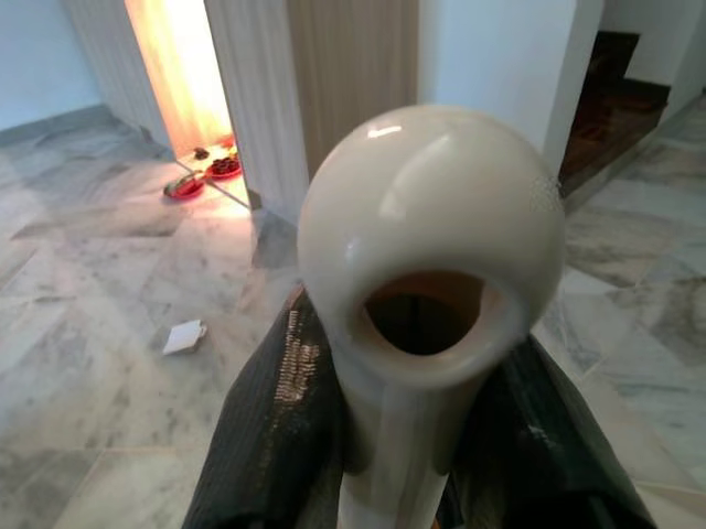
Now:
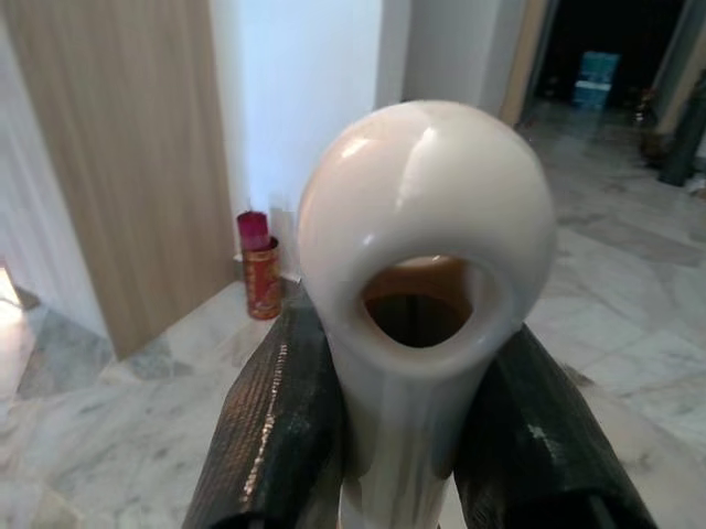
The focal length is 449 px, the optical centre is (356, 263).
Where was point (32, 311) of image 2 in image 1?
[257, 211]
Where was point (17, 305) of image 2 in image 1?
[246, 206]
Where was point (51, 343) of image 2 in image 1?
[271, 233]
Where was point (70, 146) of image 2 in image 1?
[307, 70]
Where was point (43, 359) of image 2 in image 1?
[266, 244]
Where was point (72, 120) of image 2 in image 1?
[310, 49]
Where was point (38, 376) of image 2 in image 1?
[263, 254]
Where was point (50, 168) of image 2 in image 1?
[292, 87]
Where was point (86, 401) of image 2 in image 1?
[297, 276]
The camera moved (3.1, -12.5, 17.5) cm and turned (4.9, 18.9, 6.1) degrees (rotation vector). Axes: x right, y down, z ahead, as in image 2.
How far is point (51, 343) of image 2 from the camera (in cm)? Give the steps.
In image 1: (271, 233)
Lens distortion: small
With the camera's turn undone = (271, 233) rotated by (-4.9, -18.9, -6.1) degrees = (100, 289)
Shift in y = 289 - 343 = -54 px
Pixels from centre = 289 - 263 = 26 px
Depth = (focal length * move down - pixels from centre * move ahead) / shift = (449 * (-12.5) - 26 * 17.5) / (-54) = (-5612.5 - 455) / (-54) = -6067.5 / (-54) = 112.4 cm
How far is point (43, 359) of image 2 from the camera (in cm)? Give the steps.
In image 1: (266, 244)
Lens distortion: small
With the camera's turn undone = (266, 244) rotated by (-4.9, -18.9, -6.1) degrees = (95, 302)
Shift in y = 302 - 359 = -57 px
Pixels from centre = 302 - 263 = 39 px
Depth = (focal length * move down - pixels from centre * move ahead) / shift = (449 * (-12.5) - 39 * 17.5) / (-57) = (-5612.5 - 682.5) / (-57) = -6295 / (-57) = 110.4 cm
